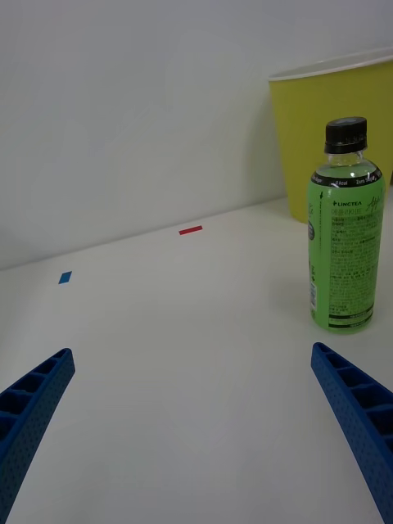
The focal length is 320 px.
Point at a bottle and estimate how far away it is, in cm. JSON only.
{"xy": [345, 229], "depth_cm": 27.0}
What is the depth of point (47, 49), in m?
0.485
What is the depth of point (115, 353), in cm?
38.5
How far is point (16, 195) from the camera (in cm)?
59.2
